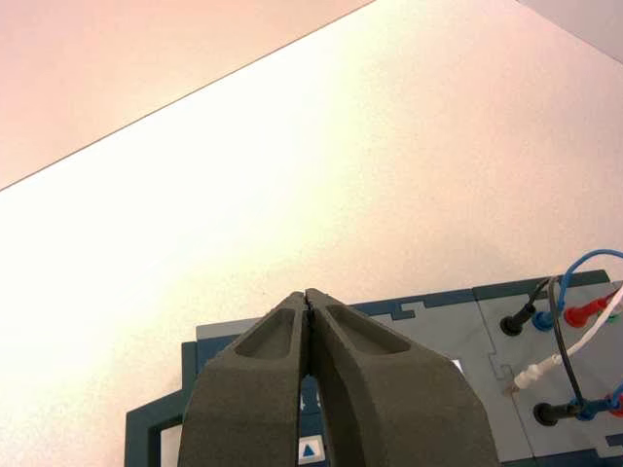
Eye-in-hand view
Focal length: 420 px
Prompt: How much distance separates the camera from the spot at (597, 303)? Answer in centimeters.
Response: 30.6cm

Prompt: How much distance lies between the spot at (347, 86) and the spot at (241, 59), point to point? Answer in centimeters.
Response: 14.4cm

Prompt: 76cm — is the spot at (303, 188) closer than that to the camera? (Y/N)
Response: Y

